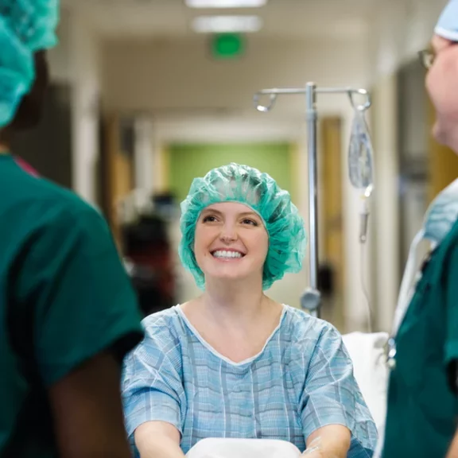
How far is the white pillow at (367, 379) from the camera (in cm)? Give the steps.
Opposite edges: (379, 332), (378, 429)
True size: about 19.1 cm
Apparent size = sqrt((379 - 378)^2 + (429 - 332)^2) = 97 px
Focal length: about 1350 px
Depth = focal length * true size / apparent size = 1350 * 19.1 / 97 = 265.8 cm
